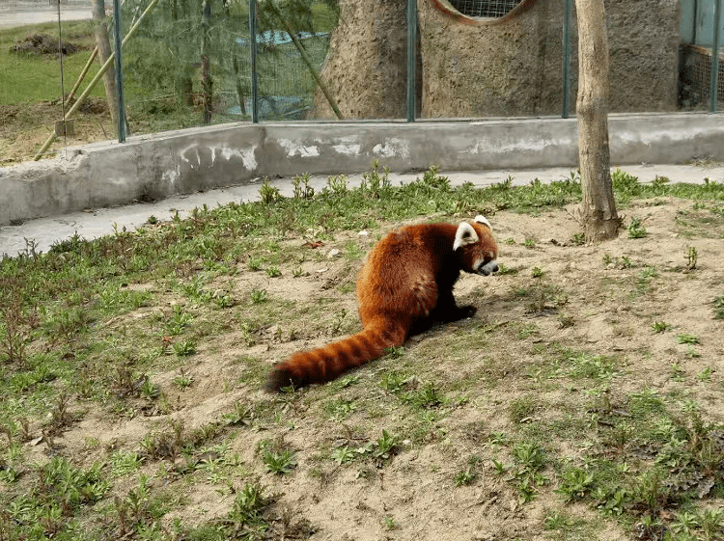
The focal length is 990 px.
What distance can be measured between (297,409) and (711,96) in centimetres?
972

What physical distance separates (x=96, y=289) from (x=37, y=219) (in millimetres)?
2885

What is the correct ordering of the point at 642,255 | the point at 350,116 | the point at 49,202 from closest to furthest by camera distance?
the point at 642,255 < the point at 49,202 < the point at 350,116

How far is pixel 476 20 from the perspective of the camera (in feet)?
45.9

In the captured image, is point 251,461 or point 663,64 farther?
point 663,64

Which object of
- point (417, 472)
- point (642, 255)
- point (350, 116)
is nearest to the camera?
point (417, 472)

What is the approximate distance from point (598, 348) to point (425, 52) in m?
8.18

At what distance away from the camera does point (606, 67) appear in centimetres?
889

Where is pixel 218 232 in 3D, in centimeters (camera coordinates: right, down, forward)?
(-154, -41, 1062)

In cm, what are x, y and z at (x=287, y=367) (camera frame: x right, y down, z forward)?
(-49, 64, 649)

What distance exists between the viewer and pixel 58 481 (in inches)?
235

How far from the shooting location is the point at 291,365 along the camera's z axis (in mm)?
6493

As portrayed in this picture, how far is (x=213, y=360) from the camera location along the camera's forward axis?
7.35 meters

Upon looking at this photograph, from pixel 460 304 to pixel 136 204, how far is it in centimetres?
571

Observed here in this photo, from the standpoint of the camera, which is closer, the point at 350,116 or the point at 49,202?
the point at 49,202

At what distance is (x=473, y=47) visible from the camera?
1396cm

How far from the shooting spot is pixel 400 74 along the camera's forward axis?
13948mm

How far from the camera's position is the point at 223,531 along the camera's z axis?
528cm

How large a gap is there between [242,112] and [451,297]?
6909mm

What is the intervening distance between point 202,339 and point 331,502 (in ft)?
9.09

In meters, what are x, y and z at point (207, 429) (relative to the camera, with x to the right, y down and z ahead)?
(-0.97, 1.00, 6.21)

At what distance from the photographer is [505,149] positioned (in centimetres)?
1352

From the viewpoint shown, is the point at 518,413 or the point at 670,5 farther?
the point at 670,5
